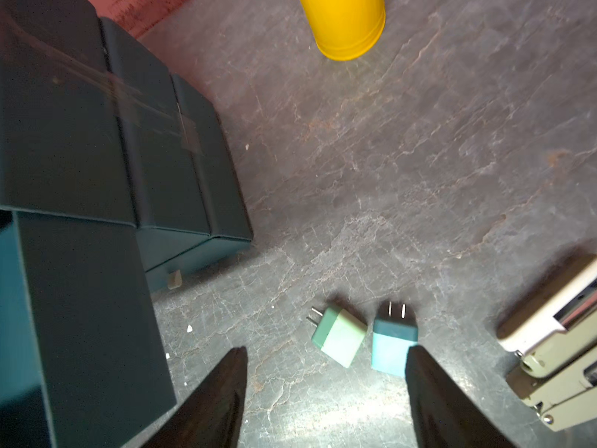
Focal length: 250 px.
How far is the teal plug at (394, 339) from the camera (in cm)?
22.2
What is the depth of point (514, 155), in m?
0.25
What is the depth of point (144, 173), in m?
0.20
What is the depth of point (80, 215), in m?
0.14
